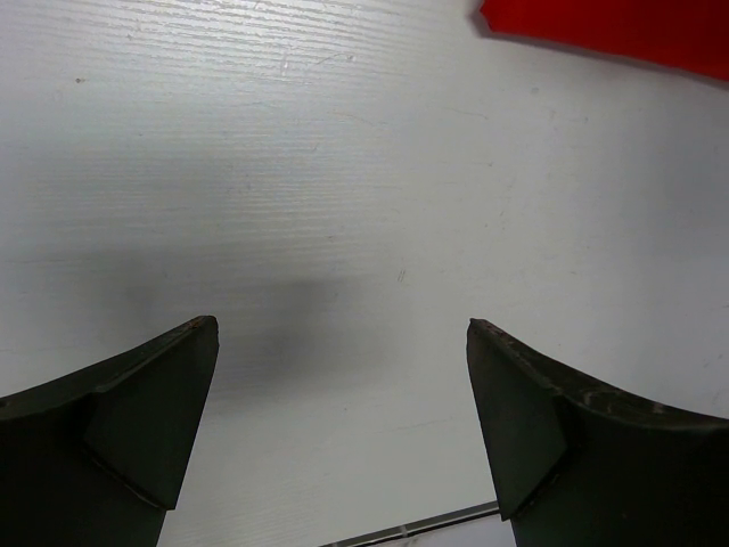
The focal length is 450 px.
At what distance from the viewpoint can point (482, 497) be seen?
35.2 centimetres

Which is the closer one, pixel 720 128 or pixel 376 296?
pixel 376 296

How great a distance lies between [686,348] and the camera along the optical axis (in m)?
0.366

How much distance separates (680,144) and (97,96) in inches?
12.92

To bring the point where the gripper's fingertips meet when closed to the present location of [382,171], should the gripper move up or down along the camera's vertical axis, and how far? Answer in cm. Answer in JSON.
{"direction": "up", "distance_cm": 7.0}

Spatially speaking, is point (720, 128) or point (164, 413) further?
point (720, 128)

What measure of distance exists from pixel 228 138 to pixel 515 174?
0.156 m

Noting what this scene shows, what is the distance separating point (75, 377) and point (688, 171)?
1.169ft

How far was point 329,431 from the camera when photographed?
10.87 inches

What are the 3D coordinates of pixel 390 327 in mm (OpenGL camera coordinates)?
(20, -29, -262)

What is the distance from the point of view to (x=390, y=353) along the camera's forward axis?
26.9cm

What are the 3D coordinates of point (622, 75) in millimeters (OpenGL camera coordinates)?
(151, 114, -250)

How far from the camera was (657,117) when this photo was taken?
10.58 inches

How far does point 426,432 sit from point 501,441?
0.202 m

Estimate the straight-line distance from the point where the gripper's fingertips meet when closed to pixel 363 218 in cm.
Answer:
9.5

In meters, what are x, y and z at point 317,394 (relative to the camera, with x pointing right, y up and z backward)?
(-0.023, -0.069, -0.263)

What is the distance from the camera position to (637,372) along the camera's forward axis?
1.170 ft

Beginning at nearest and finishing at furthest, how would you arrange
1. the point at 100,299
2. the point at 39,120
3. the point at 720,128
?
the point at 39,120 < the point at 100,299 < the point at 720,128

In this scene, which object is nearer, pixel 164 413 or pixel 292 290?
pixel 164 413

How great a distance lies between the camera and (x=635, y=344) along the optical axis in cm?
34.3

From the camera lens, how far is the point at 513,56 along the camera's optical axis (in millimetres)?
225

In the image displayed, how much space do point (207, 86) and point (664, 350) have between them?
38.2 cm

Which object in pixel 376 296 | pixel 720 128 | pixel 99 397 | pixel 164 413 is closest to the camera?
pixel 99 397

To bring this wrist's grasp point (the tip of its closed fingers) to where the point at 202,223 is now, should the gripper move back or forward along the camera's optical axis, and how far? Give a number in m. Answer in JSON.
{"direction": "forward", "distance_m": 0.057}

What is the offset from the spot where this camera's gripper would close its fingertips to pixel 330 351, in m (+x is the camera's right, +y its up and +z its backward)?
(-0.009, -0.025, -0.105)

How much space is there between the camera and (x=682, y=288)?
1.103 ft

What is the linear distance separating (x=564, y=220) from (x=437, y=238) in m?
0.087
